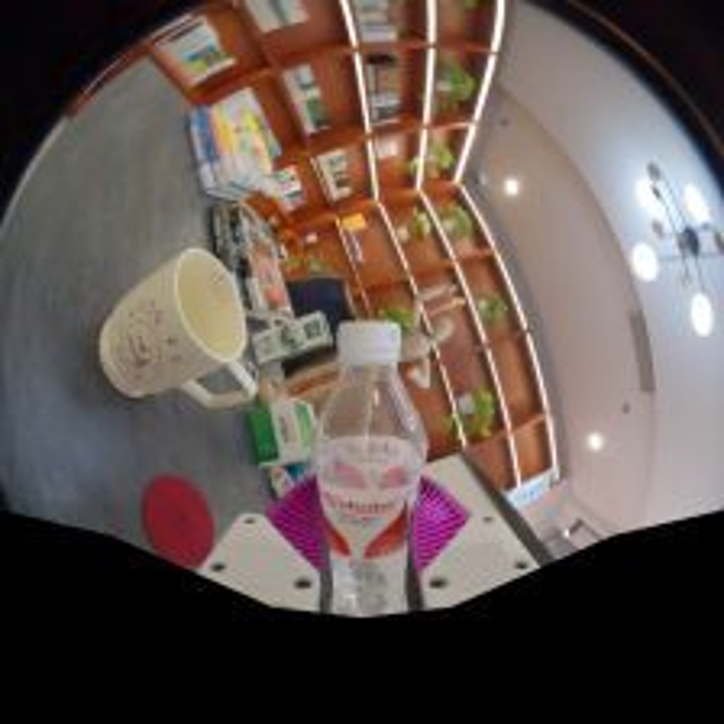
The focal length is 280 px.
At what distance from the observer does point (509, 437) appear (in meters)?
2.27

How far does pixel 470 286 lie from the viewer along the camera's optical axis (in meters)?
2.38

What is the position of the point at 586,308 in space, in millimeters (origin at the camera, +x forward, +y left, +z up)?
(1504, -1590, 372)

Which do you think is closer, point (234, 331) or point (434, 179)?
point (234, 331)

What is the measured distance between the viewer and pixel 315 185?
2093 millimetres

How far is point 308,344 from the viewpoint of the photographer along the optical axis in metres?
0.45

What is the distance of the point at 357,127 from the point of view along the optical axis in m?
1.45

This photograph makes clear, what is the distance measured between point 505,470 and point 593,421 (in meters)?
0.99

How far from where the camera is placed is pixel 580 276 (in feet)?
4.80

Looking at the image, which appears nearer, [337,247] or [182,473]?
[182,473]

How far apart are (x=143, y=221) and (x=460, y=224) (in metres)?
2.51

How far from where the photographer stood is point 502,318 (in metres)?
2.26

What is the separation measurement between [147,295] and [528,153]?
2322 millimetres

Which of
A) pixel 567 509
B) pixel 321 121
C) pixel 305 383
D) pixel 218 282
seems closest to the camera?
pixel 218 282

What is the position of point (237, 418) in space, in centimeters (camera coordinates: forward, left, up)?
(34.5, 16.7, -7.6)

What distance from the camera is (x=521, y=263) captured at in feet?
7.01

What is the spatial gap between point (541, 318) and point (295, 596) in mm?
2672

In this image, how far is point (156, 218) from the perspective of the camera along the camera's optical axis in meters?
0.25

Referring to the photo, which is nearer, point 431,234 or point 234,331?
point 234,331

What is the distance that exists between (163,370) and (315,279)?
37.17 inches

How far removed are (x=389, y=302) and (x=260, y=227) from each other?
78.74 inches

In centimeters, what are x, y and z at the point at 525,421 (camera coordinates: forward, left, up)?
(221.8, -146.8, -55.0)

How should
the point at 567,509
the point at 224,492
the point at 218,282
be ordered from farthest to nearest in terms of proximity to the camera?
1. the point at 567,509
2. the point at 224,492
3. the point at 218,282
